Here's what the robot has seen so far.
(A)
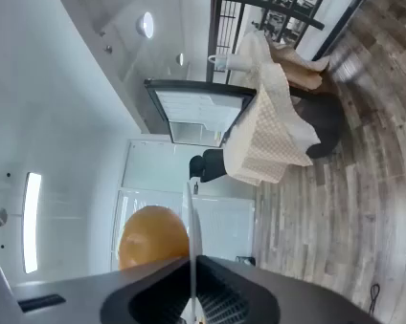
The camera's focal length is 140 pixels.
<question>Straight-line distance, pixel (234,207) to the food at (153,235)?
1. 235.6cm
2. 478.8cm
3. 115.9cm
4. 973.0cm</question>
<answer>1</answer>
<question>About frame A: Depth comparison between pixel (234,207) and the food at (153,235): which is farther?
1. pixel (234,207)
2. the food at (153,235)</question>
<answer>1</answer>
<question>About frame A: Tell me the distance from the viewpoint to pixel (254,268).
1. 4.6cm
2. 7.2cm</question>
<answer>2</answer>
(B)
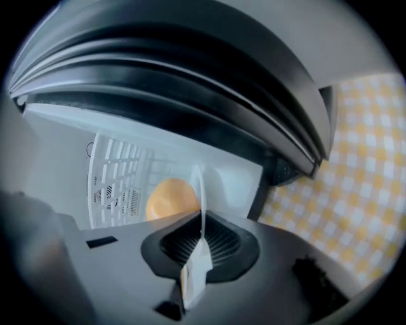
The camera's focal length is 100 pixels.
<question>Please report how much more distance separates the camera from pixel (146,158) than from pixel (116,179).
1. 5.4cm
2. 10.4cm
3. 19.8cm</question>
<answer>2</answer>
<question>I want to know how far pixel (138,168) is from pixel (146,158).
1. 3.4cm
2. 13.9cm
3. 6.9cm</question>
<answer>1</answer>
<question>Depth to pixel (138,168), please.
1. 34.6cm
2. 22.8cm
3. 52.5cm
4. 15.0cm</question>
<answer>2</answer>
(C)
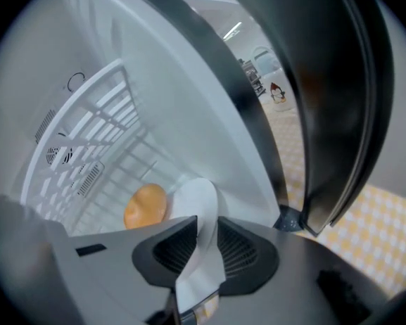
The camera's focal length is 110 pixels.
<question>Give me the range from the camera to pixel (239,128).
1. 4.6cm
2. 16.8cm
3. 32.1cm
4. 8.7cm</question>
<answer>1</answer>
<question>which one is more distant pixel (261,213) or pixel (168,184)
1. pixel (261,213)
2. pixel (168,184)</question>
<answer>2</answer>
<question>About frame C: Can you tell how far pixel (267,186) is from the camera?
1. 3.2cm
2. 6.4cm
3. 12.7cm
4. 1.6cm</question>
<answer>2</answer>
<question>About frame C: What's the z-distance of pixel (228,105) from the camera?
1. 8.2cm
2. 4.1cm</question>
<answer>2</answer>
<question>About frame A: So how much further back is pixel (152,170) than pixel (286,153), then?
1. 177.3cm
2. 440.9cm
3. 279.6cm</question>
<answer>1</answer>
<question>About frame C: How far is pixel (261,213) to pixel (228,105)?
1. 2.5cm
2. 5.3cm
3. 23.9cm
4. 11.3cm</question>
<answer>4</answer>
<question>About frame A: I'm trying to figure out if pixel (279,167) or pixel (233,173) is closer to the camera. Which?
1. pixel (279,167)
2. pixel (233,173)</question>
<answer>1</answer>
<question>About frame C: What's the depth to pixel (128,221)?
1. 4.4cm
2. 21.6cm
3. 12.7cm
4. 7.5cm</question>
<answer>3</answer>
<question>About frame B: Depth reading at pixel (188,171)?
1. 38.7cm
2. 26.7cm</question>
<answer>2</answer>
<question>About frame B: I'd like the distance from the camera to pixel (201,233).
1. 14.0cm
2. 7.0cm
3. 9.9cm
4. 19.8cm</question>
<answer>3</answer>
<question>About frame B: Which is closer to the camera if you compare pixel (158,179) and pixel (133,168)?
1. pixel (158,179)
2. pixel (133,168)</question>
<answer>2</answer>
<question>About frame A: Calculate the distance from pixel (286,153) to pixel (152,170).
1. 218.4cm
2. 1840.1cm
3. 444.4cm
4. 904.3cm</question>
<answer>1</answer>
